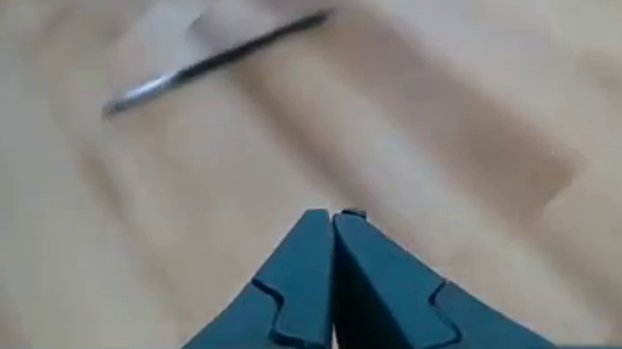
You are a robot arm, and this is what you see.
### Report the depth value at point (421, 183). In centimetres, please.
I'd estimate 26.6 cm.

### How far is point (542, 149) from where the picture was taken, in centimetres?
The depth is 25.2 cm.

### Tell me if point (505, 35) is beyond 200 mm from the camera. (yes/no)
yes

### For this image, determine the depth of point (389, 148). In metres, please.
About 0.278 m from the camera.

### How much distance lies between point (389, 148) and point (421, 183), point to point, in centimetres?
I get 2.4 cm.

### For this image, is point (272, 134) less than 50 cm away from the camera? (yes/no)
yes

